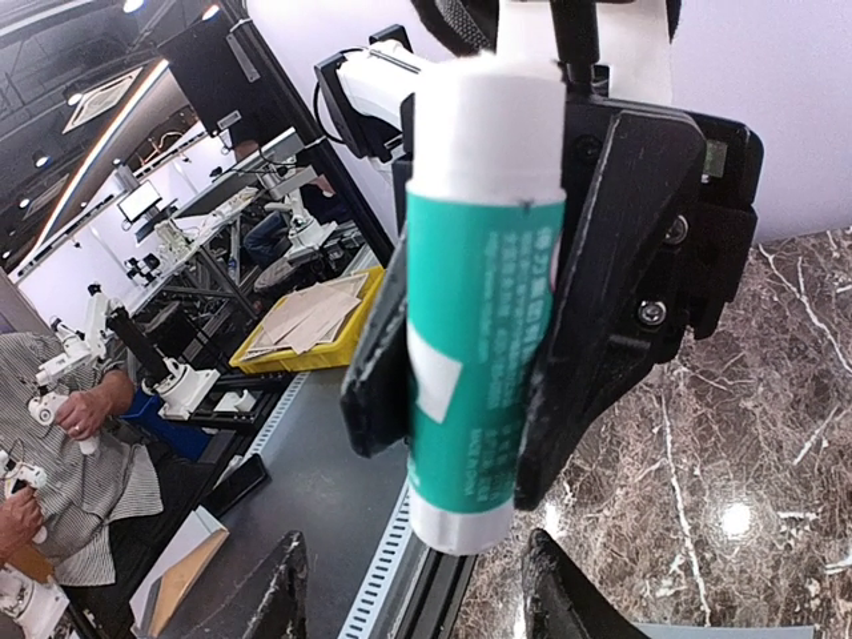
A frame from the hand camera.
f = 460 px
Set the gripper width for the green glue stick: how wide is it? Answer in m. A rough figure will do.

approx. 0.02 m

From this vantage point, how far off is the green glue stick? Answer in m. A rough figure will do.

approx. 0.05 m

